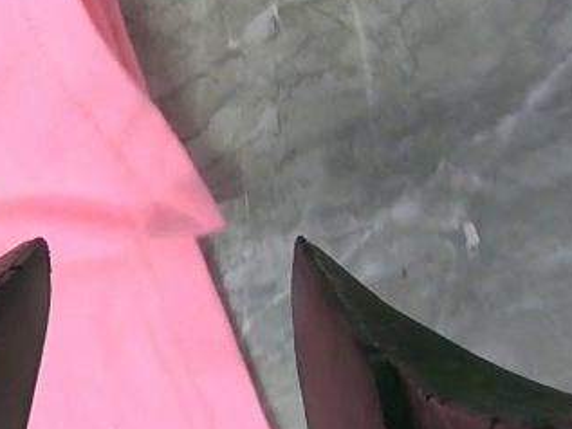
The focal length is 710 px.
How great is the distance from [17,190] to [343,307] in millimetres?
128

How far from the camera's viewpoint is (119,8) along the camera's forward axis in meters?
0.195

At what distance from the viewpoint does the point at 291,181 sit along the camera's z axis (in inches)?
8.15

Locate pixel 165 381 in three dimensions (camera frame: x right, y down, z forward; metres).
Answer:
(-0.038, 0.052, 0.221)

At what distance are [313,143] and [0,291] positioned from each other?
0.113m

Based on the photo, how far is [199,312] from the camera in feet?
0.708

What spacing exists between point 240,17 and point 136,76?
34 mm

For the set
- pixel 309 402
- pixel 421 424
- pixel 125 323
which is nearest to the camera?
pixel 421 424

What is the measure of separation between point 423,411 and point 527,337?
0.529 ft

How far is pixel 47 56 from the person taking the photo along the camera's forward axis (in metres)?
0.178

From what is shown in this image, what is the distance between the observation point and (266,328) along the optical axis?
218 millimetres

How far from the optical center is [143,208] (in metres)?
0.200

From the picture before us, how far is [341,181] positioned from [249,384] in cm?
6.9

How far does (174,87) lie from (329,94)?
4.4 centimetres

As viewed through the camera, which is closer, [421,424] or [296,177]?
[421,424]

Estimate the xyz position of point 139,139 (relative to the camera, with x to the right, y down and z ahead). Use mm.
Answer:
(-40, -20, 190)

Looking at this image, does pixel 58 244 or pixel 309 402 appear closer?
pixel 309 402

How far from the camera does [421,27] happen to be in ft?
0.644

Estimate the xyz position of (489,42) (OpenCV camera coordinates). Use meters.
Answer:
(0.054, -0.047, 0.197)

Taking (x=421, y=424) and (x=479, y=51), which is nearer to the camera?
(x=421, y=424)

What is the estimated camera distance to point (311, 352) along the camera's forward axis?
125mm

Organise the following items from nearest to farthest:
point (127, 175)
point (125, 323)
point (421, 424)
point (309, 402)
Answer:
1. point (421, 424)
2. point (309, 402)
3. point (127, 175)
4. point (125, 323)

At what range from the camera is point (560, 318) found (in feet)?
0.711
